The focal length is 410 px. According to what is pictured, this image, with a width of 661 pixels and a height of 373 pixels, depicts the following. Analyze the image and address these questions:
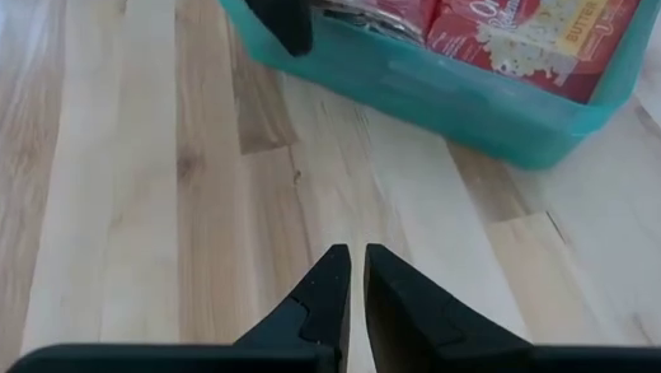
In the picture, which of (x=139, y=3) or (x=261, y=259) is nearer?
(x=261, y=259)

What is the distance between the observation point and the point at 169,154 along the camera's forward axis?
28.2cm

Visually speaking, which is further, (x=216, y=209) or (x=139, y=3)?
(x=139, y=3)

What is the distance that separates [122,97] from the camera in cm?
31.5

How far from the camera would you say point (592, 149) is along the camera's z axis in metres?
0.26

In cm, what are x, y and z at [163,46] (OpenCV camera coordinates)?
(-14.0, -11.7, 34.3)

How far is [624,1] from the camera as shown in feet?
0.77

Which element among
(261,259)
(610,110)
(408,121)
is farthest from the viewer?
(408,121)

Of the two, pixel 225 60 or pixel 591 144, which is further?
pixel 225 60

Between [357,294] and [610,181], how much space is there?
0.727 ft

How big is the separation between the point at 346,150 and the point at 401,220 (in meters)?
0.06

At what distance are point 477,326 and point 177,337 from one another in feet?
0.63

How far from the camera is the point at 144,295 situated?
230 mm

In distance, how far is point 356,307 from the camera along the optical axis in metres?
0.10

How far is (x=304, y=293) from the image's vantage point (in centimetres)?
7.6

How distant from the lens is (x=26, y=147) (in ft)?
0.97

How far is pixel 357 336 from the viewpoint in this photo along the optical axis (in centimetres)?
21.1

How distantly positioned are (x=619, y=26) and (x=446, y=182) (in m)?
0.12

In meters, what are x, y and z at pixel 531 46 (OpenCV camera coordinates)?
(0.108, -0.075, 0.225)

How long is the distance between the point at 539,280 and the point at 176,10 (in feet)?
1.17

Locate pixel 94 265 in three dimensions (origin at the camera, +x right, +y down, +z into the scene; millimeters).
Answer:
(-141, 47, 241)

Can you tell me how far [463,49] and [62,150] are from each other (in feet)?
0.91

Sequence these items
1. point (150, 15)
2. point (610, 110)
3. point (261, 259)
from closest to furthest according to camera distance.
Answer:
1. point (610, 110)
2. point (261, 259)
3. point (150, 15)
